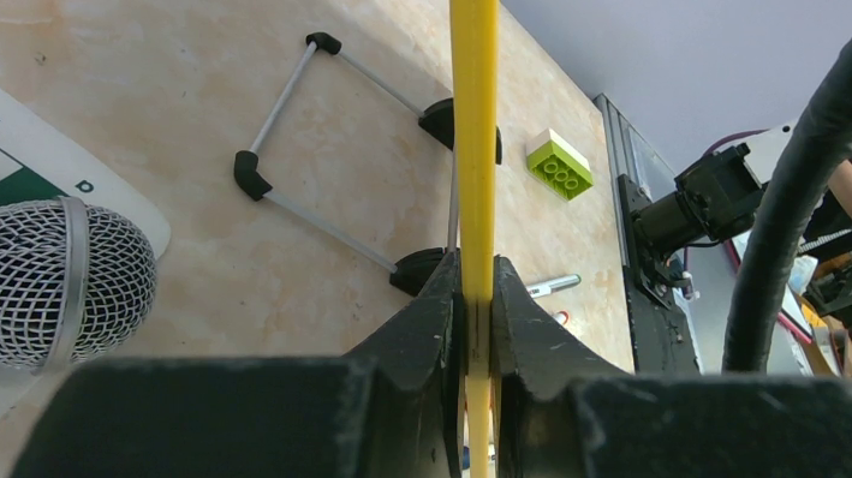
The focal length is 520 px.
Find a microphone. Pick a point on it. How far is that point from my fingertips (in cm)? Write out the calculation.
Where the fingertips would meet: pixel (476, 269), depth ≈ 14.9 cm
Microphone: pixel (54, 255), depth ≈ 14.2 cm
Forward = object depth − fingertip depth = 14.2 − 14.9 = -0.7 cm
Right of the fingertips ≈ -11.6 cm
Down from the fingertips ≈ -0.5 cm
Total distance = √(forward² + right² + down²) = √((-0.7)² + (-11.6)² + (-0.5)²) = 11.6 cm
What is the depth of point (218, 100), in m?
0.27
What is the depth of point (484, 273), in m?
0.10
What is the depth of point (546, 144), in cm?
50.3
